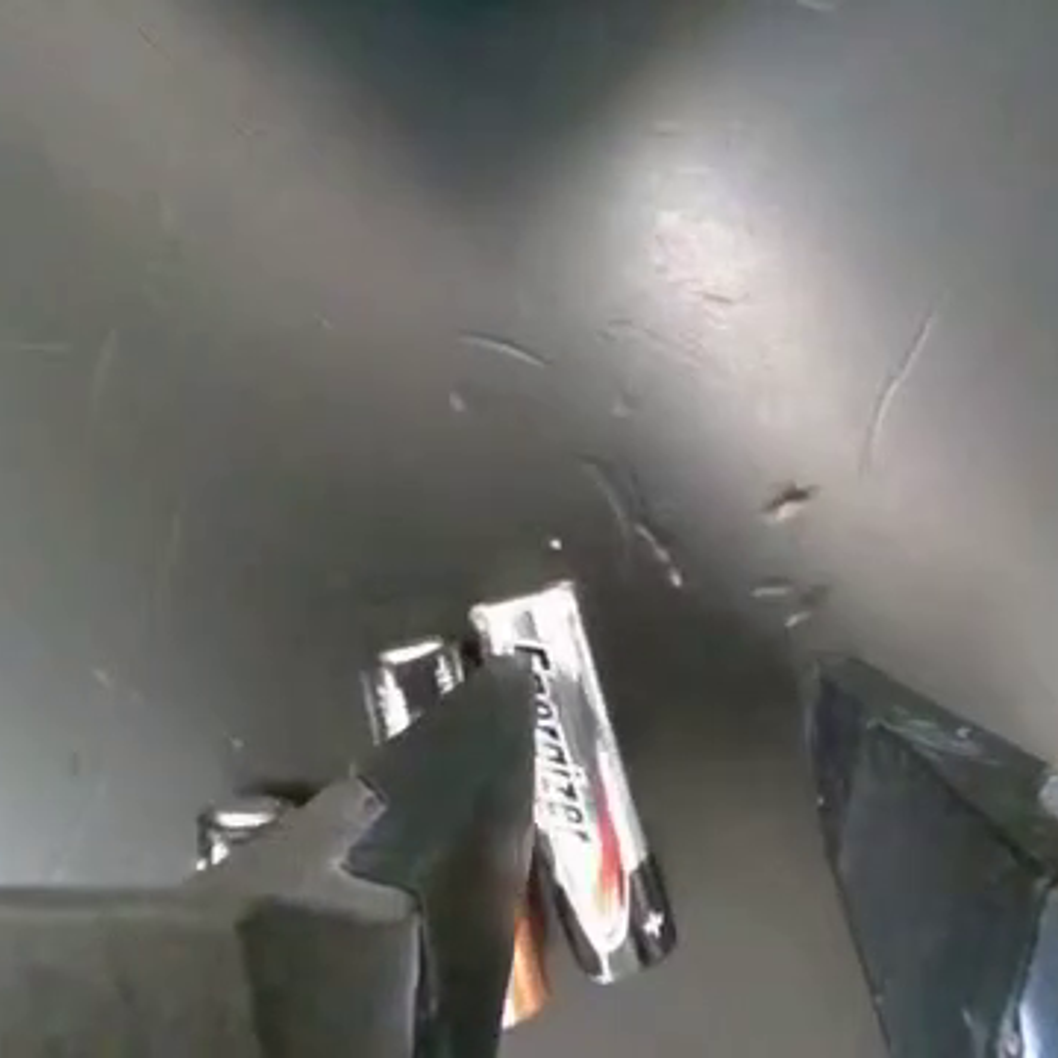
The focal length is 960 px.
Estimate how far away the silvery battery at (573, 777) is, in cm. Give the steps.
Physical size ≈ 4.9 cm
Edges: (519, 597), (632, 971)
Apparent size = √((632 - 519)² + (971 - 597)²) = 391 px
Distance from the camera = focal length · physical size / apparent size = 960 · 4.9 / 391 = 12.0 cm
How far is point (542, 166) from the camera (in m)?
0.120
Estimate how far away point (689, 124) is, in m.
0.119
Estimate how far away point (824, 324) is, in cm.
12.0
